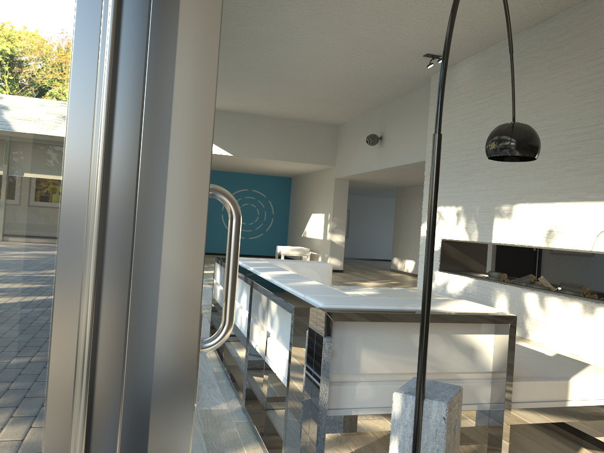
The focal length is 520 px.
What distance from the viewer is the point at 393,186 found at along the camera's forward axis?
11765 mm

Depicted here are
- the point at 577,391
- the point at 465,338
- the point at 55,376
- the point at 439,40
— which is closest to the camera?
the point at 55,376

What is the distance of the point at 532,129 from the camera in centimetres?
277

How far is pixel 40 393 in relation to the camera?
1.10ft

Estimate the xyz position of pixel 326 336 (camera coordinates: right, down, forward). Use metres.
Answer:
(0.08, 0.39, 1.77)

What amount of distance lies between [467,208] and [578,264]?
4.57 metres

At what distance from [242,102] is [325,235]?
340 centimetres

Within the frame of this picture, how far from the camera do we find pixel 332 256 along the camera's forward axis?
35.7 ft

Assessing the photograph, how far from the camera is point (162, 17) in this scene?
2.17 ft

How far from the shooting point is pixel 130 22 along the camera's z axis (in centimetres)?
65

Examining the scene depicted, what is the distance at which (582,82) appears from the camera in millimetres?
4514

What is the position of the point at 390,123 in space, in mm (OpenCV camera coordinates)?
(1434, -1564, 8505)

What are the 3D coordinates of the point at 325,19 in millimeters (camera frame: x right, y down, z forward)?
(245, -2053, 5370)

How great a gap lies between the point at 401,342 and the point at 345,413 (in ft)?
1.07

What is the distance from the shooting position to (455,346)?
201cm

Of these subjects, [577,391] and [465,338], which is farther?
[577,391]

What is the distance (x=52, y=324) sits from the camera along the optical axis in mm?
362

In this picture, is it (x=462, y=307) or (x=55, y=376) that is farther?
(x=462, y=307)

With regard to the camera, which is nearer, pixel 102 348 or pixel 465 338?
pixel 102 348

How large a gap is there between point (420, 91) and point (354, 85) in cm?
96

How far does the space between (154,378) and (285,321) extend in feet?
5.26

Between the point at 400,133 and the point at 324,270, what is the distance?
185 inches

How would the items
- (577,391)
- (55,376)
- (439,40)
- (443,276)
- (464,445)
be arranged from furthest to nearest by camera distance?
(443,276), (439,40), (464,445), (577,391), (55,376)
